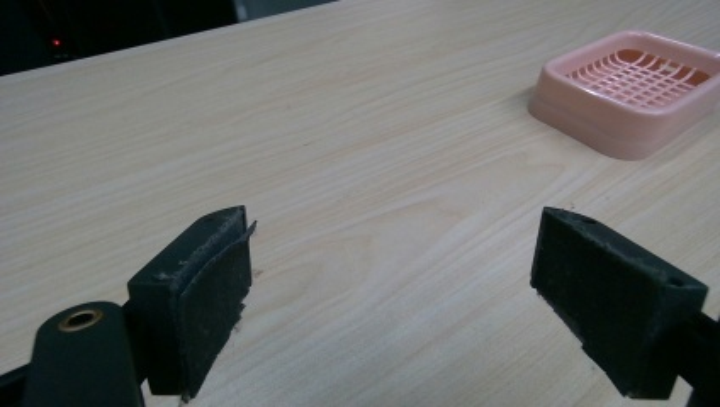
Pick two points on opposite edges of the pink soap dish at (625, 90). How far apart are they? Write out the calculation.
True size ≈ 10.6 cm
Edges: (542, 70), (702, 115)
Apparent size = √((702 - 542)² + (115 - 70)²) = 166 px
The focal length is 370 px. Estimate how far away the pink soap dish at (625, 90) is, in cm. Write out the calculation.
Depth = focal length · true size / apparent size = 370 · 10.6 / 166 = 23.6 cm
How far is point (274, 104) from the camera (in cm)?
28.8
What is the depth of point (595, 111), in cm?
22.8
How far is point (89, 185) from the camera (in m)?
0.23
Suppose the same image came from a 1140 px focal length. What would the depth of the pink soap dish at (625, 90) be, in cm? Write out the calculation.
Depth = focal length · true size / apparent size = 1140 · 10.6 / 166 = 72.8 cm
